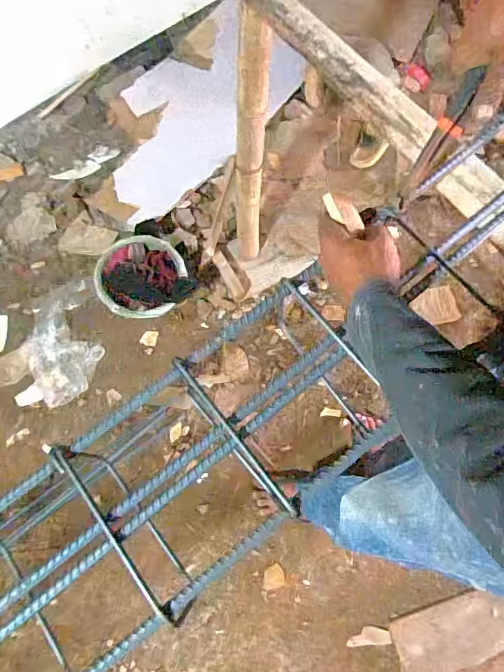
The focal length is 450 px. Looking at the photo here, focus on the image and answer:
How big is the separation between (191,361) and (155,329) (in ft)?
2.987

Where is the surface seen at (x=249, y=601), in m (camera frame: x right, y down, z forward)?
(-0.006, 0.629, 1.071)

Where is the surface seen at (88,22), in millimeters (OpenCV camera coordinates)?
(-632, -1216, 1750)

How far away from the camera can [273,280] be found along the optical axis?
1.421 m

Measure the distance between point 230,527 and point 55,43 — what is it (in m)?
1.898

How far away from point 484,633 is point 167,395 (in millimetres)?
946

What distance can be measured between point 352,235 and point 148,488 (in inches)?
13.39

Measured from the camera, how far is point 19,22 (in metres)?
1.674

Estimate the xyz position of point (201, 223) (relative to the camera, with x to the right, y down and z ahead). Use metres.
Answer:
(-0.165, -0.367, 1.471)

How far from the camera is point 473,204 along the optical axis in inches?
22.55

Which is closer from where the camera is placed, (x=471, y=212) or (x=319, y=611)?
(x=471, y=212)

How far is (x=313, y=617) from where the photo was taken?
106.0 centimetres

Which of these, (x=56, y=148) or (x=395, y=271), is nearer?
(x=395, y=271)

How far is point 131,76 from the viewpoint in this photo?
1724 mm

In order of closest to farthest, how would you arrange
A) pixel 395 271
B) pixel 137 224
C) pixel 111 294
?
pixel 395 271 < pixel 111 294 < pixel 137 224

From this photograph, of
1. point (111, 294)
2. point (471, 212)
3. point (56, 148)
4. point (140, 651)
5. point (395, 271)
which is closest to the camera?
point (395, 271)

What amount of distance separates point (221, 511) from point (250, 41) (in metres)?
1.041

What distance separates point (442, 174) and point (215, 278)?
0.909 meters

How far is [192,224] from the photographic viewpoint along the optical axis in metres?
1.460

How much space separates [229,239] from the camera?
141.2 centimetres

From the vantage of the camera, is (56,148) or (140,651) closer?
(140,651)

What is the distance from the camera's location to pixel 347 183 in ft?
5.063

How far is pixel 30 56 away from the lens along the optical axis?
176.5 cm
